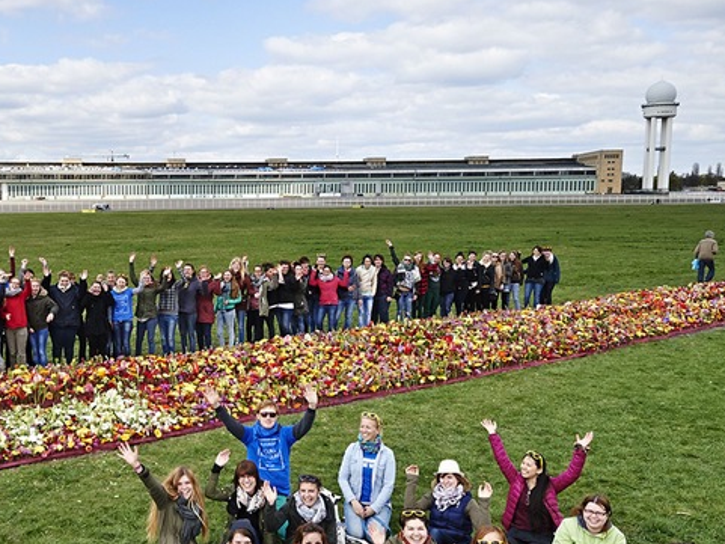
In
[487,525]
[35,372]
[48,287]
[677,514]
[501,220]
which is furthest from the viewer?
[501,220]

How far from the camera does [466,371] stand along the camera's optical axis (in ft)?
56.4

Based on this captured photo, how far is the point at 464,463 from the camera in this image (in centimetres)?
1181

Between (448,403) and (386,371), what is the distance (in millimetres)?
1427

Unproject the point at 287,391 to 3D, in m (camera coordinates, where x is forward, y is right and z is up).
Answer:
(14.49, -1.48, -2.24)

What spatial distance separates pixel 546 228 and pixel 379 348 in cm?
4638

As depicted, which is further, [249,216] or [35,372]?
[249,216]

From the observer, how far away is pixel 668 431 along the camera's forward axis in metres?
13.9

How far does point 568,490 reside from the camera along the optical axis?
1131cm

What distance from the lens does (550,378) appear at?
1695 cm

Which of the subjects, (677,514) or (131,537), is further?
(677,514)

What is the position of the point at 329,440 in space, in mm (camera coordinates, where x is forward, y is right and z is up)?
(12328, -605, -2659)

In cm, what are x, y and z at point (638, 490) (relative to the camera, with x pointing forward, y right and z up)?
(1128, 336, -286)

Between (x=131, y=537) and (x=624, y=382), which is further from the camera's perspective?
(x=624, y=382)

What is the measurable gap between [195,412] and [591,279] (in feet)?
74.5

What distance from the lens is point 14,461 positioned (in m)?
10.6

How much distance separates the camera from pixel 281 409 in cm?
1430

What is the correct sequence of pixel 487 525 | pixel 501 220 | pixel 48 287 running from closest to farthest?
pixel 487 525 < pixel 48 287 < pixel 501 220

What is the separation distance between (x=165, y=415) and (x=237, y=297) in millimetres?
5692

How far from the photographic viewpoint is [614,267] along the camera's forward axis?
120 feet

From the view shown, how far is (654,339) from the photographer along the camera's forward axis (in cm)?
2098

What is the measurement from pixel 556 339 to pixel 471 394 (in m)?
4.39

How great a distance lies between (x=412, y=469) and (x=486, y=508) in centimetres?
84
